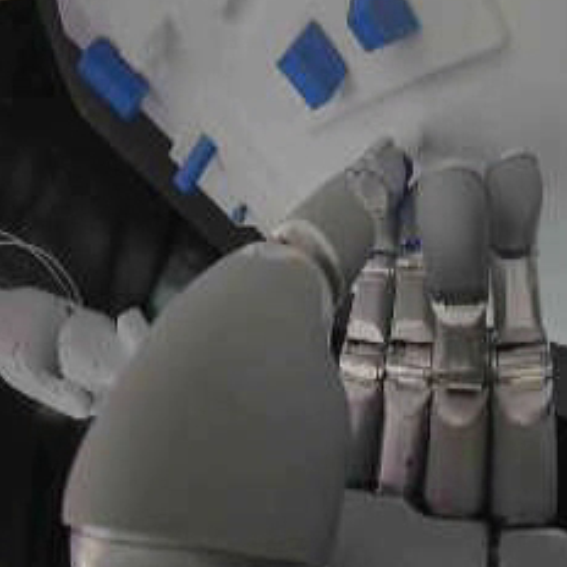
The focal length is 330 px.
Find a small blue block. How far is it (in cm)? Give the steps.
Position in the image: (311, 62)
Opposite edges: (294, 40), (334, 92)
Apparent size = sqrt((334 - 294)**2 + (92 - 40)**2) = 66 px
True size ~ 2.1 cm
Depth = focal length * true size / apparent size = 330 * 2.1 / 66 = 10.5 cm
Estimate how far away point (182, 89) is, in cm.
22.1
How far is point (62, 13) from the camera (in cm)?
22.3
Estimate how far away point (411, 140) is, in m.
0.12
